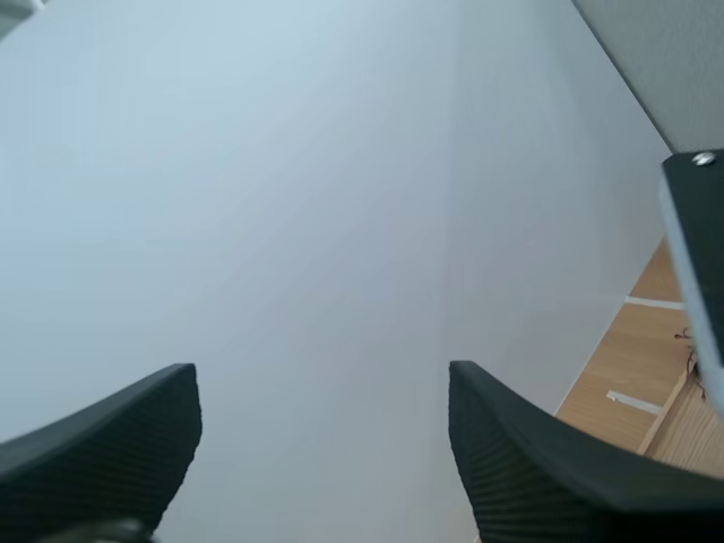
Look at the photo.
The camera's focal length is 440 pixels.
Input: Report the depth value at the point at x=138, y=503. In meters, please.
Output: Estimated at 0.087 m.
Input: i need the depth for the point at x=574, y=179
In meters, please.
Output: It's roughly 0.650 m from the lens.
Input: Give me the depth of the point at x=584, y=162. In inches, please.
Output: Roughly 25.8 in.
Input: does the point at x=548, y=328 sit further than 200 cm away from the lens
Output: No.
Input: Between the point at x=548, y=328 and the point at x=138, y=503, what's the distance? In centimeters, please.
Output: 64.7 cm or so.
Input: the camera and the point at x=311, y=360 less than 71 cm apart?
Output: Yes.
